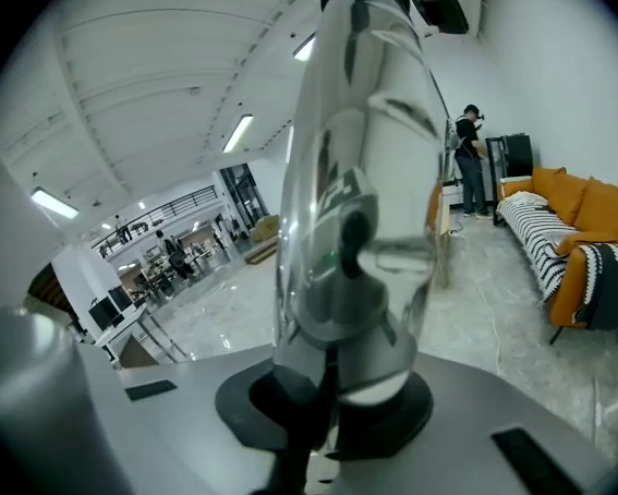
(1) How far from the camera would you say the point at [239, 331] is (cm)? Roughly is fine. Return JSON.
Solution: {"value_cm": 167}
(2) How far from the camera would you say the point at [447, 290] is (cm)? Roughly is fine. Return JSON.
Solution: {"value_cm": 99}
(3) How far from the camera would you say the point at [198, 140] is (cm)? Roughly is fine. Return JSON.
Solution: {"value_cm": 261}
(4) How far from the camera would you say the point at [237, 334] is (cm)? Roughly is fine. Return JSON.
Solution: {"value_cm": 164}
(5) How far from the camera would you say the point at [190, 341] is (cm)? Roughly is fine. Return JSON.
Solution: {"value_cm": 182}
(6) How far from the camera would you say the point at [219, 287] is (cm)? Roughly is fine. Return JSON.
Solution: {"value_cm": 342}
